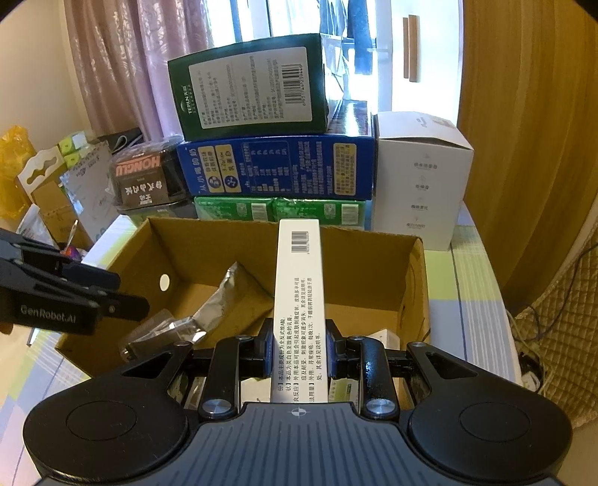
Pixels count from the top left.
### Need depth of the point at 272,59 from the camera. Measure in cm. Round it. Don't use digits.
Twenty-six centimetres.

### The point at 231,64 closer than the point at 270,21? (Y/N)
Y.

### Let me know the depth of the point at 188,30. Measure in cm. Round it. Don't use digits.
Ninety-five centimetres.

